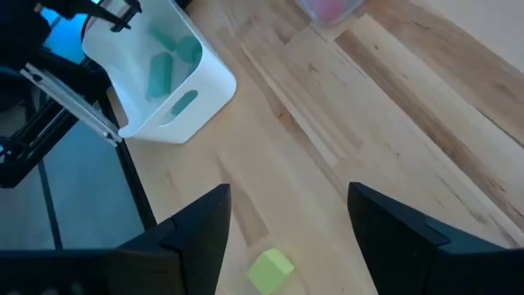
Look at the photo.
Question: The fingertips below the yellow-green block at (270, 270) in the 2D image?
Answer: No.

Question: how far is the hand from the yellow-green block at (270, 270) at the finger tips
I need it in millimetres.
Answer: Approximately 168 mm.

